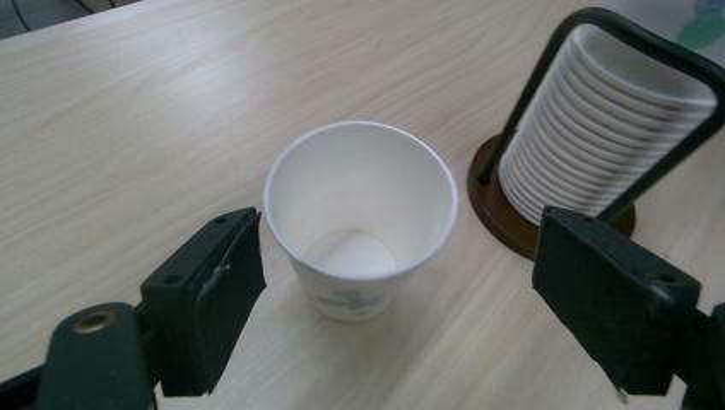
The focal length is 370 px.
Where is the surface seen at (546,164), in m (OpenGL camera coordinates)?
(0.097, 0.021, -0.195)

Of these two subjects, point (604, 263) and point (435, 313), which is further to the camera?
point (435, 313)

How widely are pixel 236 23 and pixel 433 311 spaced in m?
0.300

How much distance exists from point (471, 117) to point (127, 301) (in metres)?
0.258

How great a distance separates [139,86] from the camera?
275mm

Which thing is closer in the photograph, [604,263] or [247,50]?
[604,263]

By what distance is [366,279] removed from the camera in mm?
120

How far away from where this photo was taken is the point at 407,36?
0.345 metres

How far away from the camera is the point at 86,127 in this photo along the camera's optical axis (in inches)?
9.78

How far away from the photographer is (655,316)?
0.204 feet

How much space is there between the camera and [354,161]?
0.569 feet

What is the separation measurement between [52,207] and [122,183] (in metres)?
0.038

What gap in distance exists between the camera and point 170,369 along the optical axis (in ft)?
0.226

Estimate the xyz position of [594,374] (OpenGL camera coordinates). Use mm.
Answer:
(119, -87, -189)

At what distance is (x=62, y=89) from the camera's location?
0.265 metres

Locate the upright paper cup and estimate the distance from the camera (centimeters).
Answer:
(359,216), 21.2 centimeters

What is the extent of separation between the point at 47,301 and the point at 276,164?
147mm

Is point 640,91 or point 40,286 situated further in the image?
point 40,286
